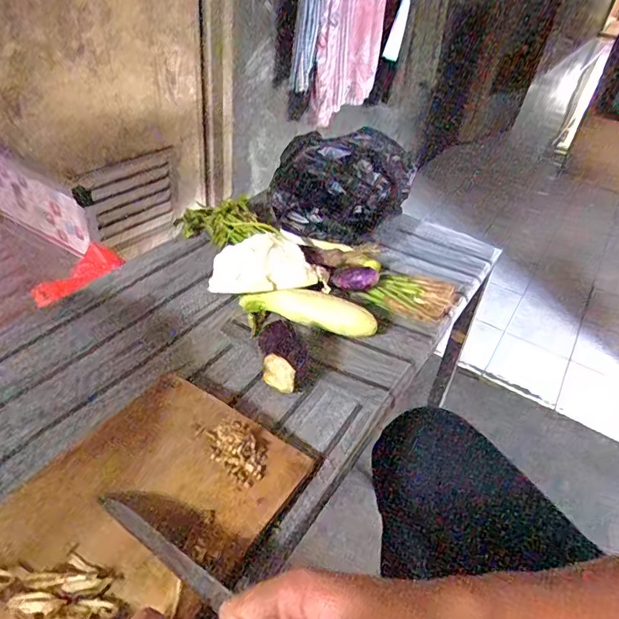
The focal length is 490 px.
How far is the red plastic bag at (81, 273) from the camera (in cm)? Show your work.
Endpoints: (31, 297), (114, 251)
Actual size ≈ 13.5 cm
Apparent size = √((114 - 31)² + (297 - 251)²) = 95 px
Distance = focal length · actual size / apparent size = 490 · 13.5 / 95 = 69.6 cm
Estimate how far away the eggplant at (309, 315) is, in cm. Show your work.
Endpoints: (241, 296), (377, 329)
Actual size ≈ 17.2 cm
Apparent size = √((377 - 241)² + (329 - 296)²) = 140 px
Distance = focal length · actual size / apparent size = 490 · 17.2 / 140 = 60.2 cm
